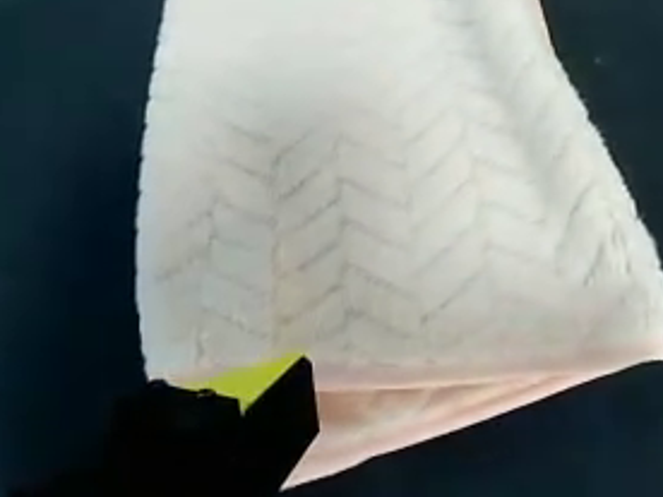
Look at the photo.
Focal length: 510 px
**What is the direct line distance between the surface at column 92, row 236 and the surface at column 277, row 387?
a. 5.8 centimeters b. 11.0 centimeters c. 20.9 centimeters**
c

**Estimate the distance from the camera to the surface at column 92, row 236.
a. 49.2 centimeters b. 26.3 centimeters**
b

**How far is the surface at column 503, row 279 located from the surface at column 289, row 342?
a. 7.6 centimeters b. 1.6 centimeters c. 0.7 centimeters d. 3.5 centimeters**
a

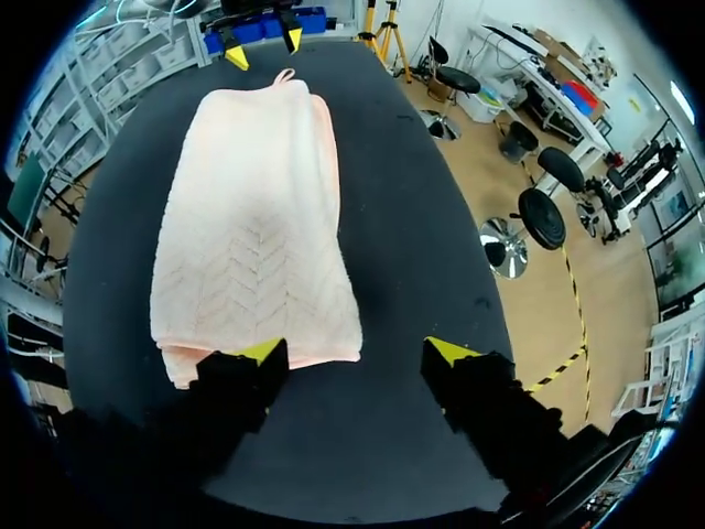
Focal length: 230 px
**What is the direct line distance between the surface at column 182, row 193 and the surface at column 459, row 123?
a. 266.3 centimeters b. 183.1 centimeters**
b

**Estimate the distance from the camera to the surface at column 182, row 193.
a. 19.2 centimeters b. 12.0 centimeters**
a

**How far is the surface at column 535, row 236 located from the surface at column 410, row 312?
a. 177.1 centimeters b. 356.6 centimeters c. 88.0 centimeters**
c

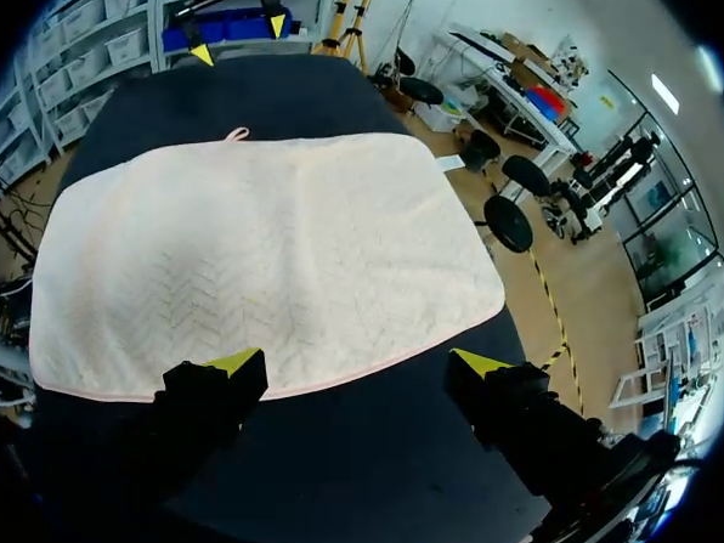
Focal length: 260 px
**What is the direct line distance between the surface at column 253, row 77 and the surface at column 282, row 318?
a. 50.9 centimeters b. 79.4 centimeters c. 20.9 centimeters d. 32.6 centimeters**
a

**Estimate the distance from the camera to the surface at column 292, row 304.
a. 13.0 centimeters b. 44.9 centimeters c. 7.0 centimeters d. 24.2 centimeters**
d

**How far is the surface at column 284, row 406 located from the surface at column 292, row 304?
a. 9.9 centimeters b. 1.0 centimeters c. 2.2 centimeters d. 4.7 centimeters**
a

